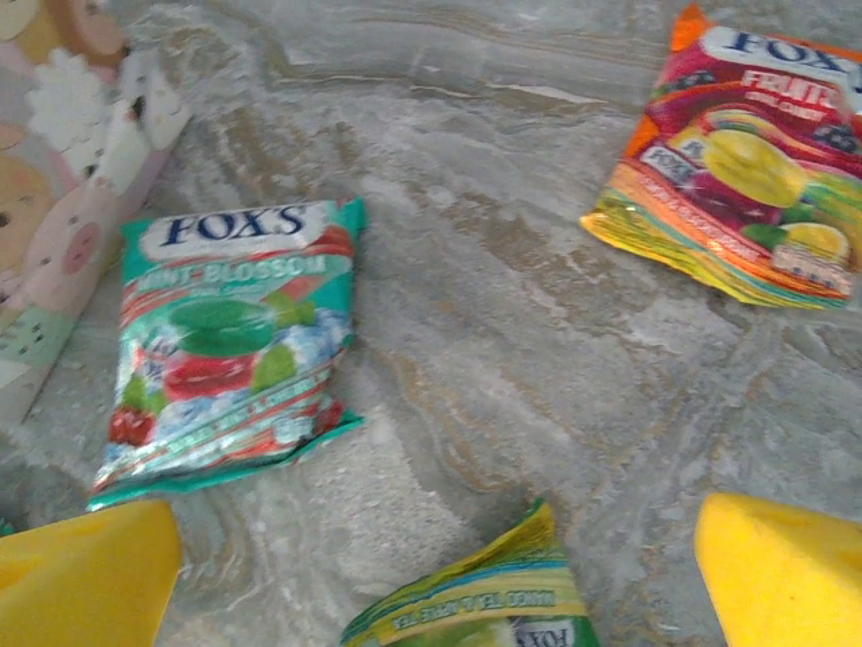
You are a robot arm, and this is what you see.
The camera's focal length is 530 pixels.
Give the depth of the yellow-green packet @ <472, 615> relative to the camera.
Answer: around 21.1 cm
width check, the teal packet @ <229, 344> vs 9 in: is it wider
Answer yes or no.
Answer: no
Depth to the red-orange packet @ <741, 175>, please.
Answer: around 25.6 cm
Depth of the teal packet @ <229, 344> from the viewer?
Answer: around 24.8 cm
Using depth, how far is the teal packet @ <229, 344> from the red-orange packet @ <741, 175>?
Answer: around 26.1 cm
